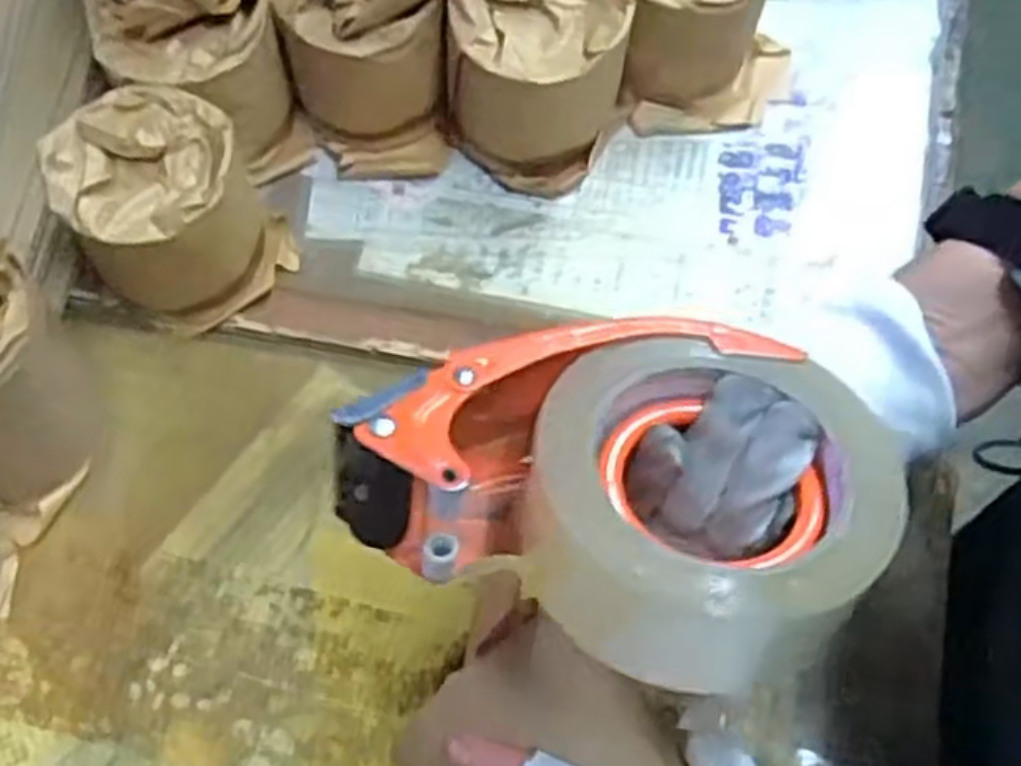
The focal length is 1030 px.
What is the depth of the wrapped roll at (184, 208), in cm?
53.7
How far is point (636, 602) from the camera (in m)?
0.307
